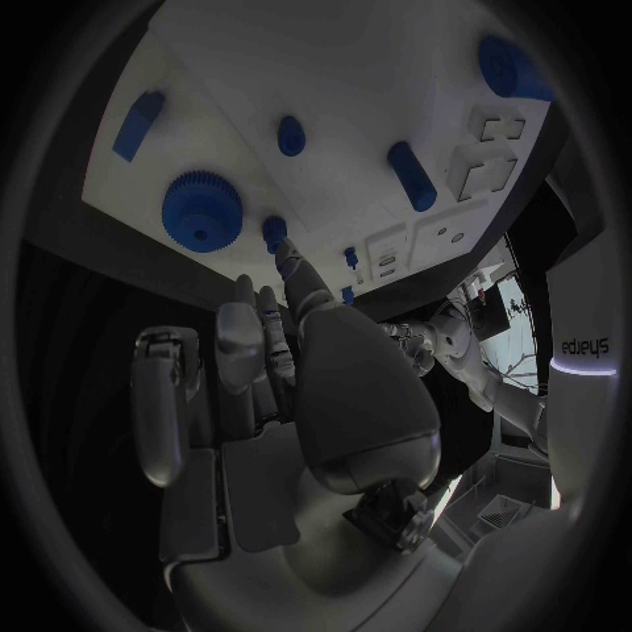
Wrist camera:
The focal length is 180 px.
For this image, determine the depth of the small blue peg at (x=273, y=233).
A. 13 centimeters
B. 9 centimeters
A.
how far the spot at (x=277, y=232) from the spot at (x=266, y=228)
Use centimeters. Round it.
1 centimeter.
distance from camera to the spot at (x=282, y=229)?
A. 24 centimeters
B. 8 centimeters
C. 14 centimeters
C.
